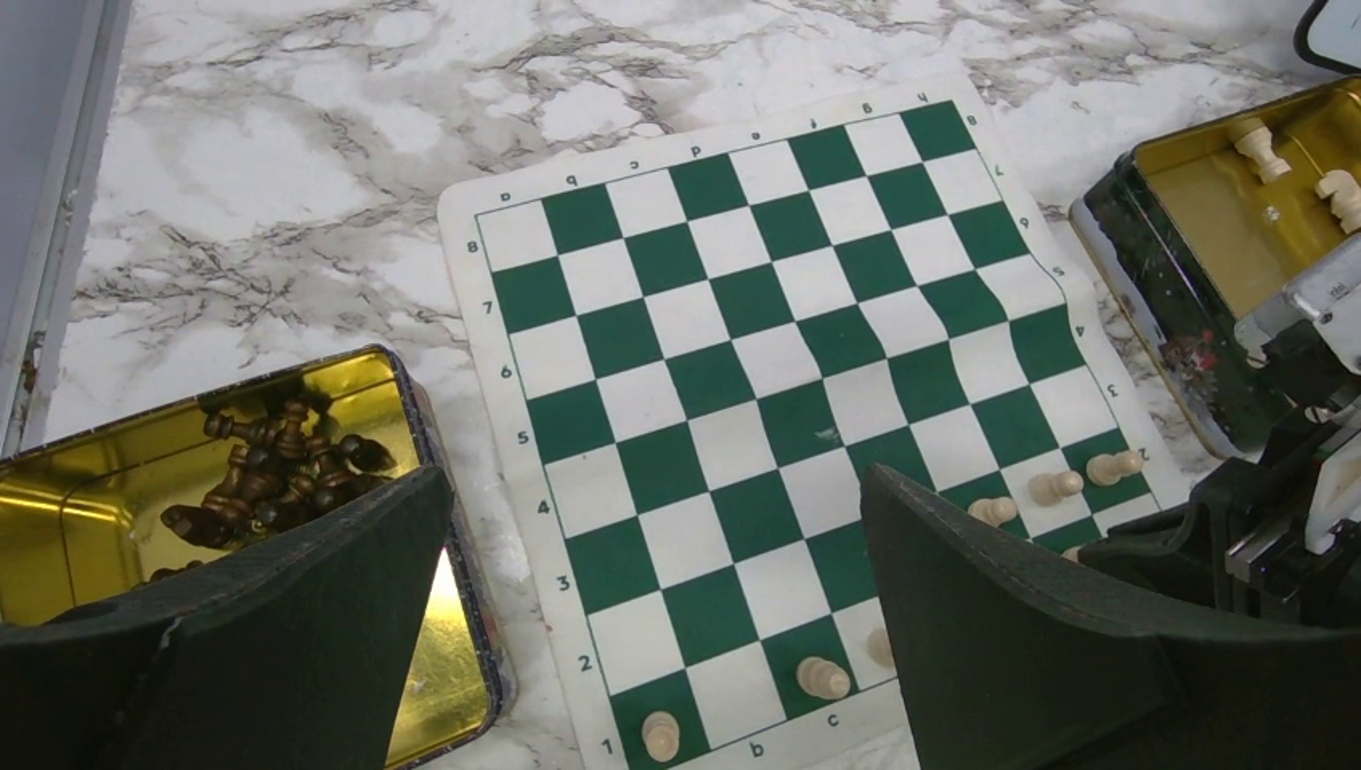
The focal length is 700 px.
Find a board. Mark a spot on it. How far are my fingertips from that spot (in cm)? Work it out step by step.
Where the fingertips would meet: at (652, 481), depth ≈ 14.9 cm
Board: at (777, 303), depth ≈ 37.7 cm
Ahead = object depth - fingertip depth = 37.7 - 14.9 = 22.8 cm
Right of the fingertips ≈ 5.7 cm
Down from the fingertips ≈ -6.7 cm
Straight-line distance = √(ahead² + right² + down²) = √(22.8² + 5.7² + (-6.7)²) = 24.4 cm
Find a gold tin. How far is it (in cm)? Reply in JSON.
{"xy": [92, 485], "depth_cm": 31.1}
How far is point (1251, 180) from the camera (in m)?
0.424
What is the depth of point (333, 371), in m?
0.316
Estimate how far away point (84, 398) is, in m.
0.336
